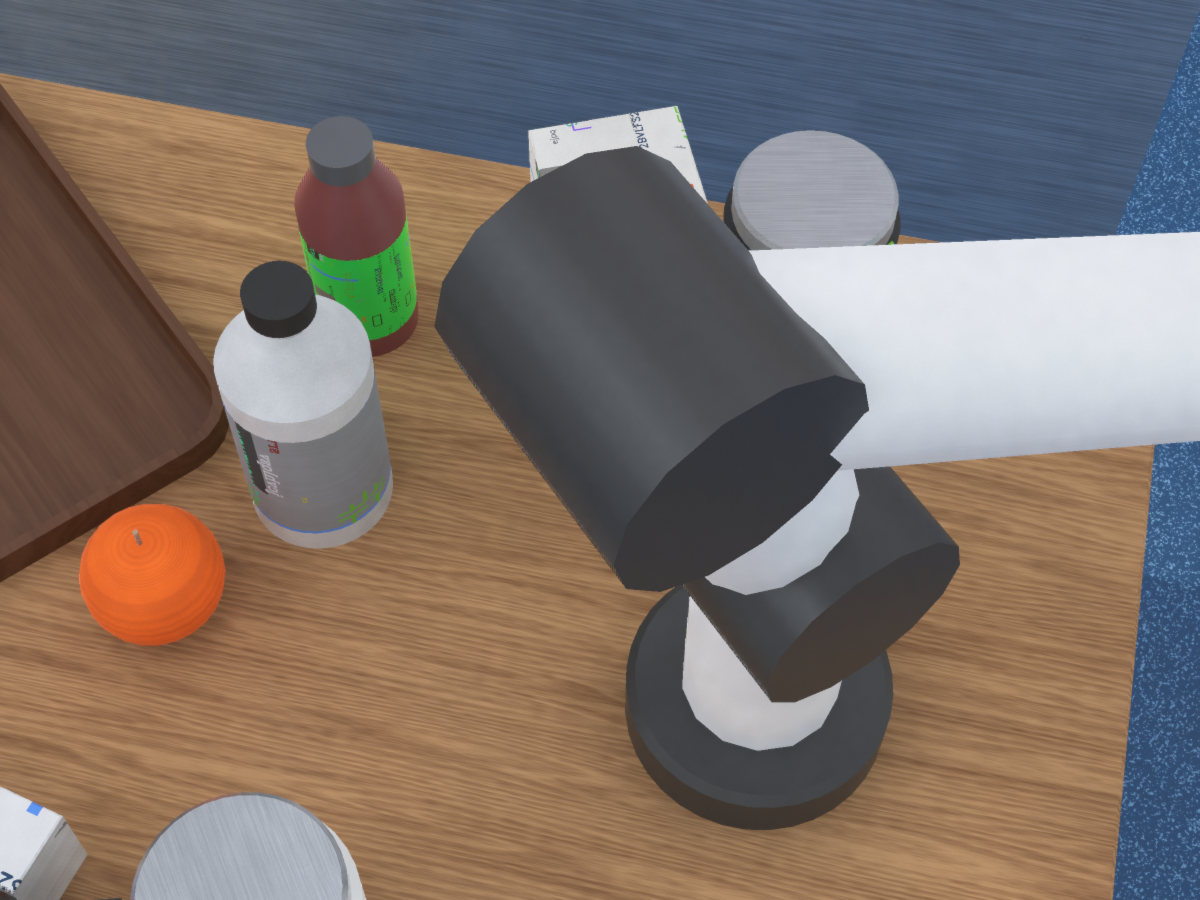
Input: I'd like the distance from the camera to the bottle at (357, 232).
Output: 89.5 cm
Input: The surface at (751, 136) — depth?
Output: 133.8 cm
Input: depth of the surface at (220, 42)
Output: 137.9 cm
